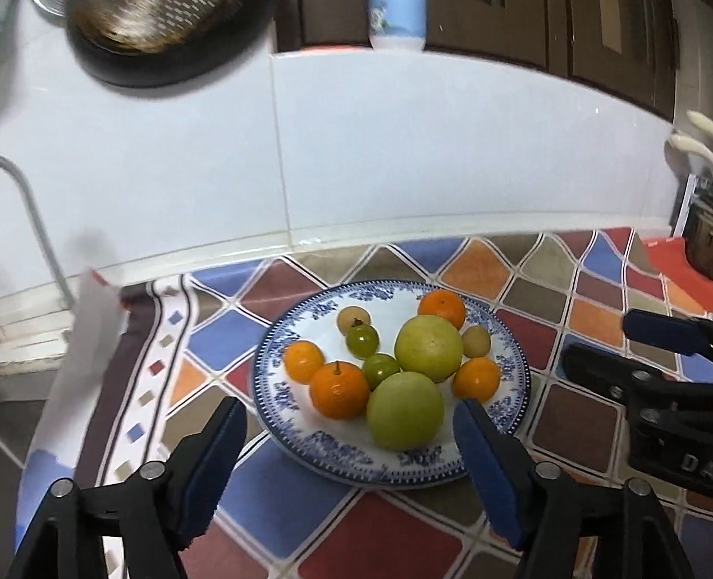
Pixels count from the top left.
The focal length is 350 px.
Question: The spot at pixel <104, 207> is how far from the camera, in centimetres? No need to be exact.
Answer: 29

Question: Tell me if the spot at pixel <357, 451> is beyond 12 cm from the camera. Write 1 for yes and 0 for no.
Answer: 1

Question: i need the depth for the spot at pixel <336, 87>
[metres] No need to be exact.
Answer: 0.29

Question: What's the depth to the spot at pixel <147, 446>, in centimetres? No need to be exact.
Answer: 20

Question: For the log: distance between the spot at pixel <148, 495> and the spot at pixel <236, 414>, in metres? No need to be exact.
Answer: 0.04

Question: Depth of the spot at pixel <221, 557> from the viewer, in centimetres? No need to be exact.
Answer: 14

